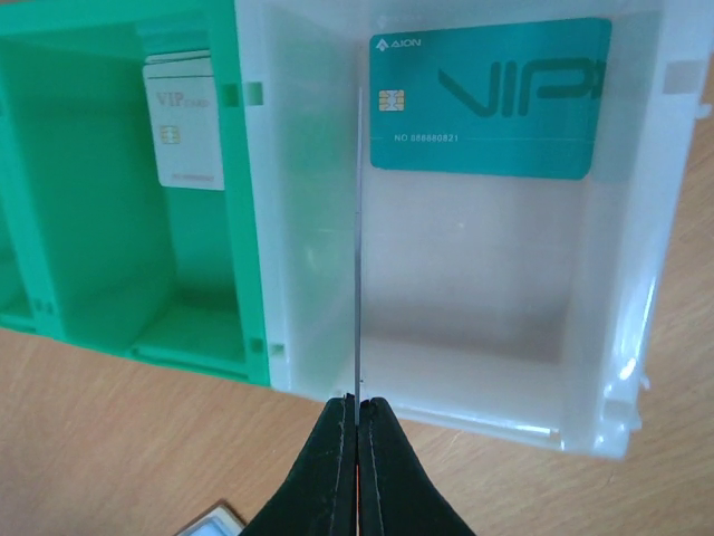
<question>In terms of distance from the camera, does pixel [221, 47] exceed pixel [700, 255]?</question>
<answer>No</answer>
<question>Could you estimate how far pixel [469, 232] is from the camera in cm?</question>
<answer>20.2 cm</answer>
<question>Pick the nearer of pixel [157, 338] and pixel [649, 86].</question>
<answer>Pixel [649, 86]</answer>
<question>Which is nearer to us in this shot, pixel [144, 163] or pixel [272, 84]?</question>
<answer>Pixel [272, 84]</answer>
